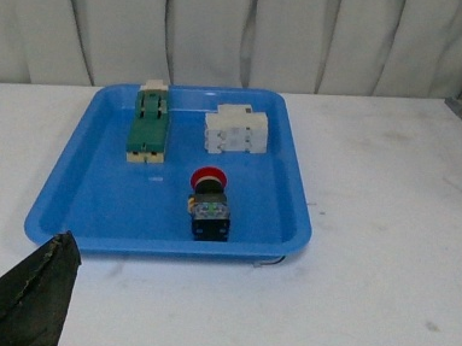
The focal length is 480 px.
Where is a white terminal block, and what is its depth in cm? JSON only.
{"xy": [234, 132], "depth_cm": 58.2}
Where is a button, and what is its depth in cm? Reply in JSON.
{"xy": [208, 204], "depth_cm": 46.2}
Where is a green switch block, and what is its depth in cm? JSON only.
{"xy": [147, 132], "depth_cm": 57.6}
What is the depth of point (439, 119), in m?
0.697
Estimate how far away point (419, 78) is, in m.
0.723
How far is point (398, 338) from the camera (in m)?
0.378
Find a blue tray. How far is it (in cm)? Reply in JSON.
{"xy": [115, 204], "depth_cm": 50.6}
